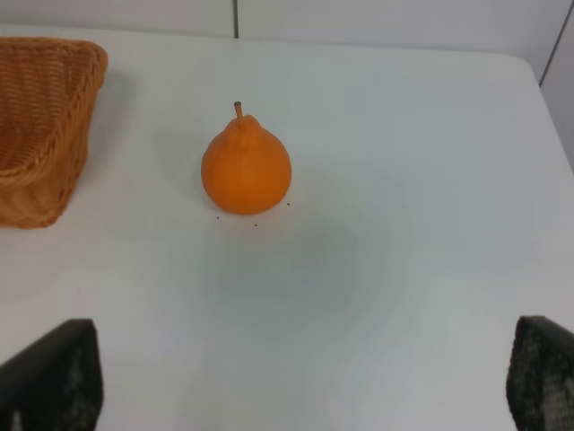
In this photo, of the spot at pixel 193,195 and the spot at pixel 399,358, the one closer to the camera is the spot at pixel 399,358.
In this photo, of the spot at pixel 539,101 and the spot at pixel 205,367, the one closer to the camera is the spot at pixel 205,367.
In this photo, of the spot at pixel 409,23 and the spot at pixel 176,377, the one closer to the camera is the spot at pixel 176,377.
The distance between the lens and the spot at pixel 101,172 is 53.3 cm.
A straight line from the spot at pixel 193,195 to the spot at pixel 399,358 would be 23.9 cm long.
